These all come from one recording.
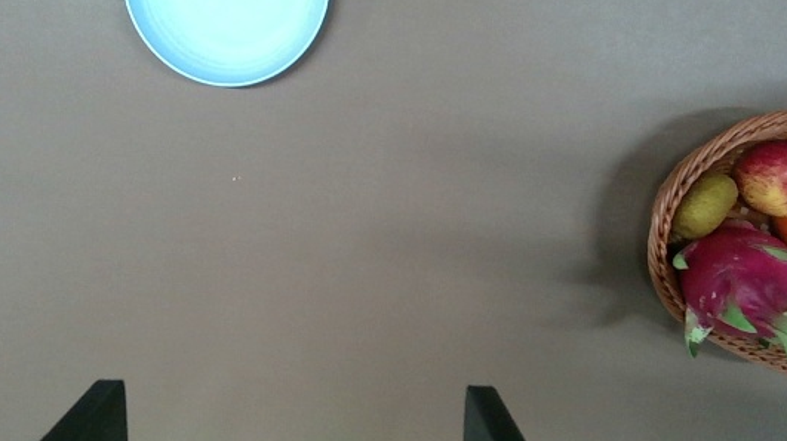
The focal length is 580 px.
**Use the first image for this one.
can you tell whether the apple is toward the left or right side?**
right

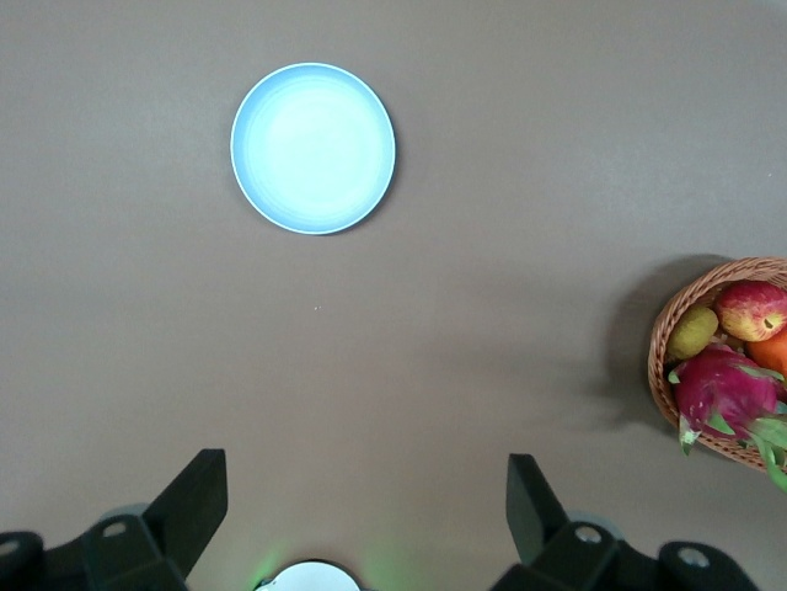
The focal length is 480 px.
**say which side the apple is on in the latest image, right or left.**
right

